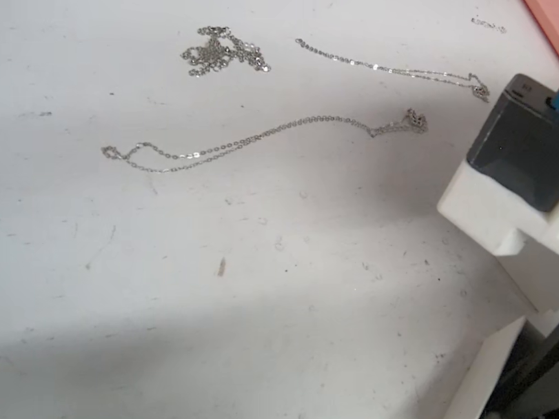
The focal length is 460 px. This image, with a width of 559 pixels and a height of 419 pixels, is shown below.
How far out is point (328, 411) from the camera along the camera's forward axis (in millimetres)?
194

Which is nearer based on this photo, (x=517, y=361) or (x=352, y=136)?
(x=517, y=361)

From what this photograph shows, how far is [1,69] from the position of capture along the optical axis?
24.0 cm

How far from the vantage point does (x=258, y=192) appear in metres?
0.239

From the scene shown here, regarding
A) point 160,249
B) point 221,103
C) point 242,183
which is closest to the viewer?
point 160,249

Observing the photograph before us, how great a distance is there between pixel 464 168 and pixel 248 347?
0.114 m

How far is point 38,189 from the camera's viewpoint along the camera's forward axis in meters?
0.215

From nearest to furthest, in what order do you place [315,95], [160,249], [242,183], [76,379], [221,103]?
1. [76,379]
2. [160,249]
3. [242,183]
4. [221,103]
5. [315,95]

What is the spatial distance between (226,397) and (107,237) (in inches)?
3.13

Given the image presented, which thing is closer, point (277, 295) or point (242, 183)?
point (277, 295)

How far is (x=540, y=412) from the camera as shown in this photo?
15.3 cm

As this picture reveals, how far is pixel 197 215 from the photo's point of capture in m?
0.225

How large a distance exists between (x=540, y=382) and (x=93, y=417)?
15.8 centimetres

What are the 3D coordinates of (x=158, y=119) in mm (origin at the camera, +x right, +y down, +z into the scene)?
(-58, -43, 247)

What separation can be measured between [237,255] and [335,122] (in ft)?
0.338

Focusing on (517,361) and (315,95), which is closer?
(517,361)

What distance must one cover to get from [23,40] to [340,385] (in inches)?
8.56

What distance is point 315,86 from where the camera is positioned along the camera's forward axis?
287 mm

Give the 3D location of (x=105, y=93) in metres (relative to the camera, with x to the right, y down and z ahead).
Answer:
(-0.083, -0.055, 0.246)

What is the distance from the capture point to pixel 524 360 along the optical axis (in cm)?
18.1

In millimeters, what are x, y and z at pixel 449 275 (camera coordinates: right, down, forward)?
(93, 33, 241)

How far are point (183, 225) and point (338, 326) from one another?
82mm

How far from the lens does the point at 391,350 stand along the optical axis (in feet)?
0.699
